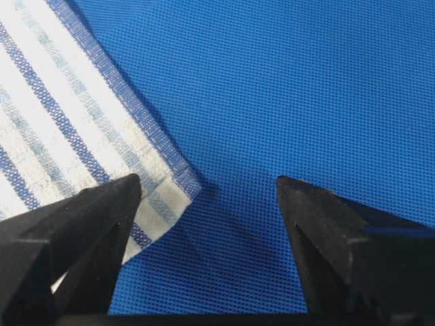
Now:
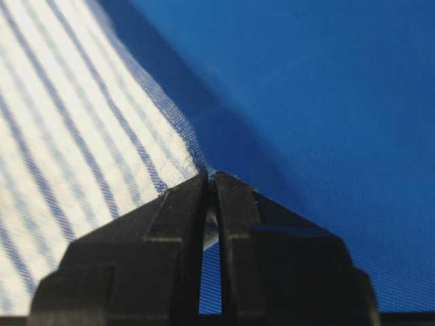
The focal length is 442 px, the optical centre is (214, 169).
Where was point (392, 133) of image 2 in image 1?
[339, 48]
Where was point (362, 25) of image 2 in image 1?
out of view
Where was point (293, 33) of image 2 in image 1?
out of view
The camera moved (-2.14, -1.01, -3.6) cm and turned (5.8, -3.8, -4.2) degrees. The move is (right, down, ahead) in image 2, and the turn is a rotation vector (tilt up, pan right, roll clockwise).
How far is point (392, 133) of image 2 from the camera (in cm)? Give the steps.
Same point in image 1: (339, 48)
Lens distortion: small
Corrected for the turn = (339, 48) rotated by (-5.8, 3.8, 4.2) degrees = (375, 103)
Shift in y = 103 - 133 = -30 px
Pixels from centre = 103 - 169 = -66 px
Depth = (focal length * move down - pixels from centre * move ahead) / shift = (442 * (-1.01) - (-66) * (-3.6)) / (-30) = (-446.42 - 237.6) / (-30) = -684.02 / (-30) = 22.8 cm
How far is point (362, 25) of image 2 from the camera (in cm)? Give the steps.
Same point in image 1: out of view, so can't triangulate
Estimated depth ~ 25.0 cm
